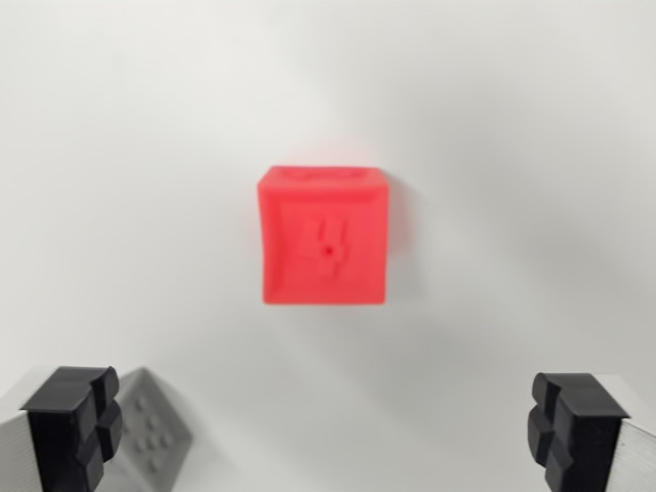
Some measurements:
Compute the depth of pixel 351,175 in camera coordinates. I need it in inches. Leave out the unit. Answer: 9.4
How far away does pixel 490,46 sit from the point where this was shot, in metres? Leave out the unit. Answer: 0.246
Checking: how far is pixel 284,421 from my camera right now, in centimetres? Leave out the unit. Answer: 30.5
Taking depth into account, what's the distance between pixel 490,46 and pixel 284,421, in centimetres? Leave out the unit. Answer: 23.0
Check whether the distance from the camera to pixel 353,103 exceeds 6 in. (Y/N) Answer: Y
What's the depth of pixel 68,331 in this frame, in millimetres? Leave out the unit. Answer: 288
